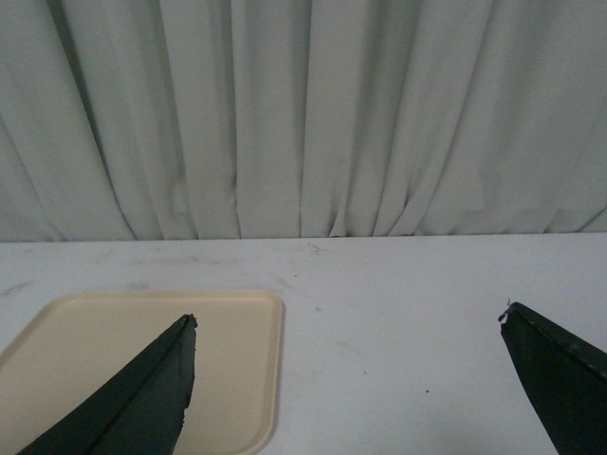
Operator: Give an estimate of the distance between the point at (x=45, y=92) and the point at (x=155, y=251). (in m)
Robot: Best guess: 0.263 m.
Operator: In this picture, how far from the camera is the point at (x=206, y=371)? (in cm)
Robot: About 40.0 cm.
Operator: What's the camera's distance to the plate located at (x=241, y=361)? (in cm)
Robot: Around 41.1 cm.
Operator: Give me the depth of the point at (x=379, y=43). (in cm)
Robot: Estimated at 46.6 cm.
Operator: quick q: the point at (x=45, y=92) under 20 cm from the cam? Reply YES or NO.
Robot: NO
